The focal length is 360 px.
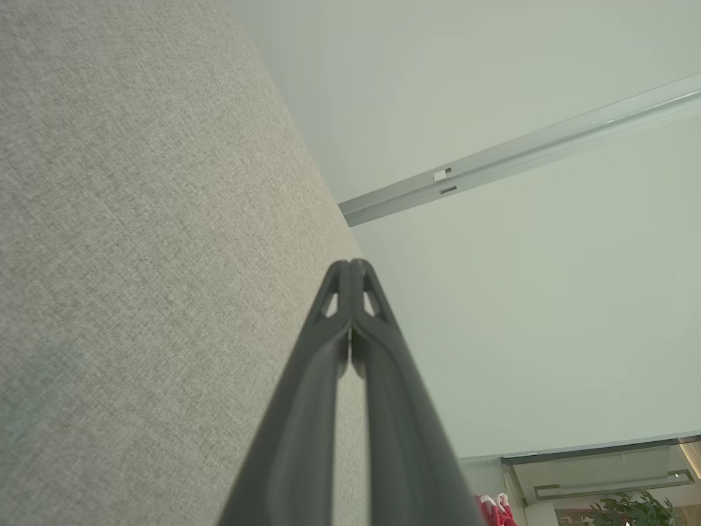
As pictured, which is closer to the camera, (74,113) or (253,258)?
(74,113)

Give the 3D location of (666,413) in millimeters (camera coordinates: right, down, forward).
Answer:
(921, 440, 1033)

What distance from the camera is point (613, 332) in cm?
90.1

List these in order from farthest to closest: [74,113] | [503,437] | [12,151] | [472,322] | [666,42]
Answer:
[503,437], [472,322], [666,42], [74,113], [12,151]

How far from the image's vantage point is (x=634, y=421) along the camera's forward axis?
42.17 inches

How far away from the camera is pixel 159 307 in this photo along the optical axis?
16.7 cm

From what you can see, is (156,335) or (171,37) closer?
(156,335)

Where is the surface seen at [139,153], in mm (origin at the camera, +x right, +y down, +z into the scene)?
(-108, -57, 176)

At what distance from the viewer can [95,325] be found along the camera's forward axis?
13.9cm

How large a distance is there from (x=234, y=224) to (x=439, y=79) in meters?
0.55

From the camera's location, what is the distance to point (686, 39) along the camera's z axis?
1.777ft

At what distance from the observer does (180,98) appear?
21.5cm

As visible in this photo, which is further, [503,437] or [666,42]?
[503,437]

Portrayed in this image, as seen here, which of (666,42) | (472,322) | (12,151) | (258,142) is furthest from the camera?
(472,322)

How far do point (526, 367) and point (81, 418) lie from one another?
3.546 feet

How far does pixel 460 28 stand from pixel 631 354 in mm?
911

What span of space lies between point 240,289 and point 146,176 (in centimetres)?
8.4

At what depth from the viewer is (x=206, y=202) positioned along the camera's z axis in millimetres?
212

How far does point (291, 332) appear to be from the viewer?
0.26 m

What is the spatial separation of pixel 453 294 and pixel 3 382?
0.87 metres

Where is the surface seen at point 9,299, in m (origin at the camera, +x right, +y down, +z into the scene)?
(-0.118, 0.013, 0.116)

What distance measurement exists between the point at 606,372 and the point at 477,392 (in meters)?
0.34

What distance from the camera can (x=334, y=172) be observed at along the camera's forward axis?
29.25 inches
